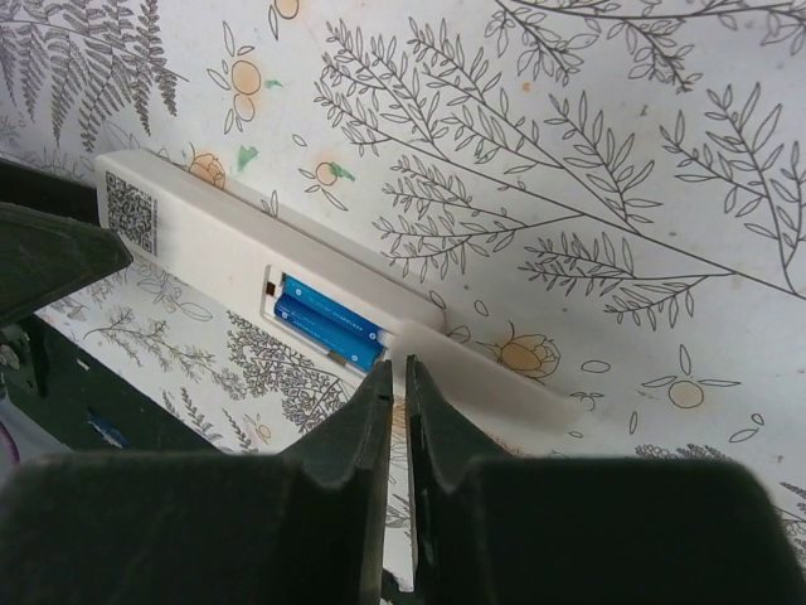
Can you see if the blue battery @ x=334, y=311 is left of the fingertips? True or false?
True.

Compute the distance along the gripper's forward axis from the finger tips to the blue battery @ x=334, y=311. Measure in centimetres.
Roughly 2.4 cm.

